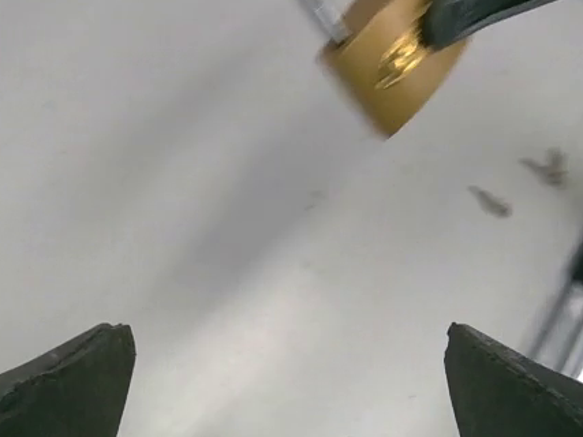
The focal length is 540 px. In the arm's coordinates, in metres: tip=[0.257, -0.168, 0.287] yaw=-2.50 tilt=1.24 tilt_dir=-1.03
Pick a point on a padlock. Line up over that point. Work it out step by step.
Padlock: pixel (374, 52)
Where the gripper would land: (190, 416)
Error right in the image ≈ 0.028 m
Error up in the image ≈ 0.098 m
Image right, in the arm's axes = (cos(yaw), sin(yaw)) = (cos(-2.50), sin(-2.50)) = (-0.801, -0.598)
Image up, in the arm's axes = (-sin(yaw), cos(yaw)) = (0.598, -0.801)
Move = error right × image right + error up × image up = 0.028 × (-0.801, -0.598) + 0.098 × (0.598, -0.801) = (0.036, -0.095) m
Goal = tip + move = (0.257, -0.168) + (0.036, -0.095) = (0.293, -0.263) m
Length of the move = √(0.036² + (-0.095)²) = 0.102 m
Lined up before moving (within 0.02 m)? 0.102 ≥ 0.02, so no
